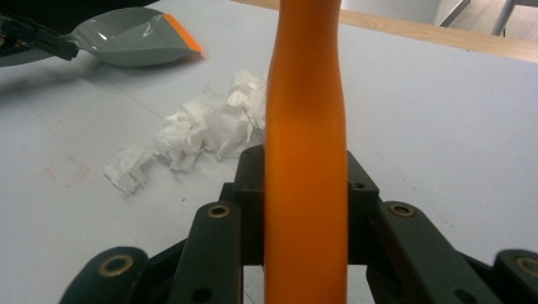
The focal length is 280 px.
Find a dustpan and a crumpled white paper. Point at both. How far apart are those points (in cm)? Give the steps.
Dustpan: pixel (136, 37), depth ≈ 41.5 cm
Crumpled white paper: pixel (196, 129), depth ≈ 24.1 cm
Offset in the image plane ≈ 20.6 cm
Depth offset = 41.5 - 24.1 = 17.4 cm
Total distance = sqrt(offset in the image plane^2 + depth offset^2) = sqrt(20.6^2 + 17.4^2) = 27.0 cm
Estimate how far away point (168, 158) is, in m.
0.26
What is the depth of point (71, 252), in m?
0.20
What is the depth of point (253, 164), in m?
0.09
